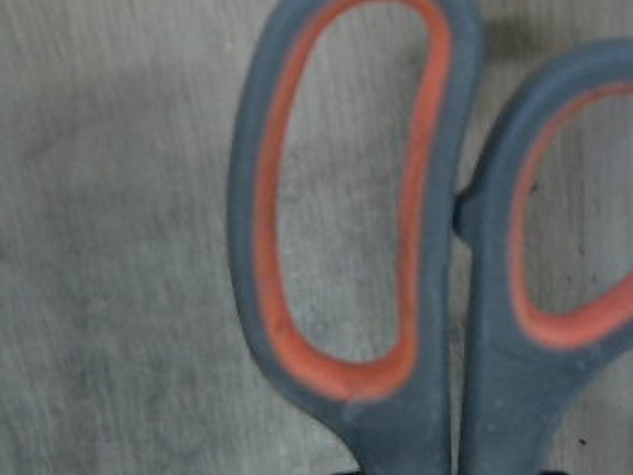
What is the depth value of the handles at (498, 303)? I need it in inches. 5.2 inches
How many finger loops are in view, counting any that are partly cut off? Two finger loops.
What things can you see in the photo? A pair of grey and orange scissors on a greyish wood-grain surface.
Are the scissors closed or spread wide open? The scissors look closed, with their handles close together.
